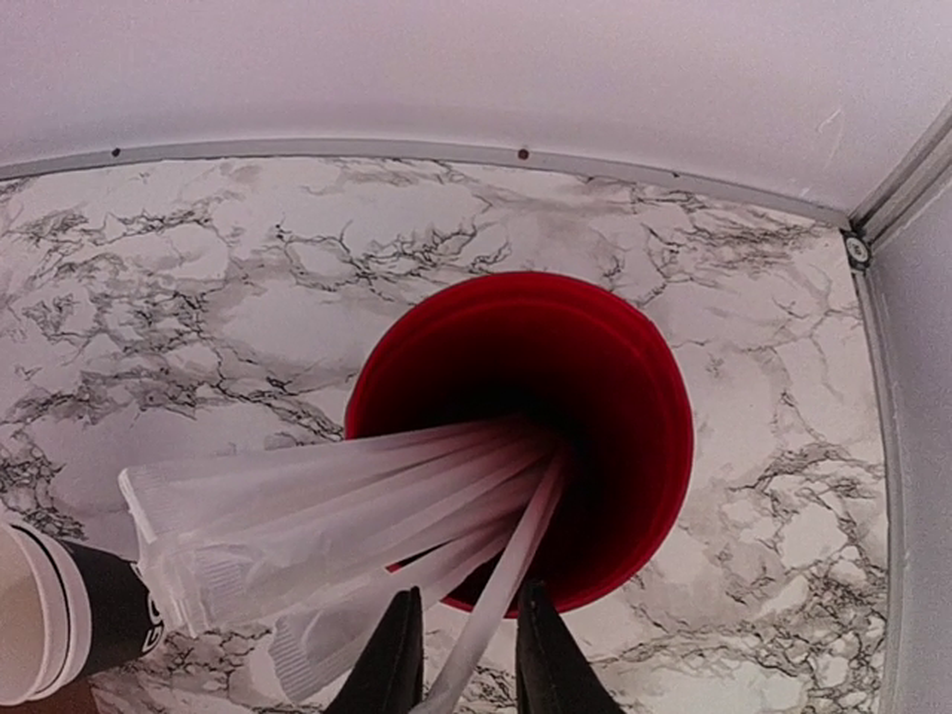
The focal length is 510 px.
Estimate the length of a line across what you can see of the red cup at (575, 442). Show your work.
Real span ≈ 10.1 cm
Opposite edges: (413, 309), (673, 522)
Span in pixels = √((673 − 413)² + (522 − 309)²) = 336 px
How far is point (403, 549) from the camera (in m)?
0.121
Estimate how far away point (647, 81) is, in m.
0.317
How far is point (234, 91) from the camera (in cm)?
36.1
